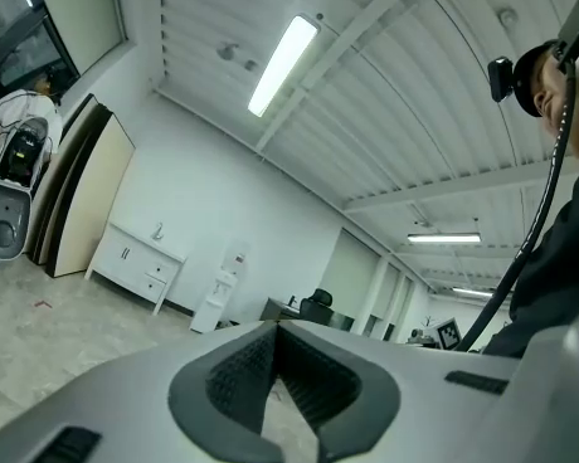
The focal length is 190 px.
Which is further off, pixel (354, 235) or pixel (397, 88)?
pixel (354, 235)
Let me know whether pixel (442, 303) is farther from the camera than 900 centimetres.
no
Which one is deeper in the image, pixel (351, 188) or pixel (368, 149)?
pixel (351, 188)
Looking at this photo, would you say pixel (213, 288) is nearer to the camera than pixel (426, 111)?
no
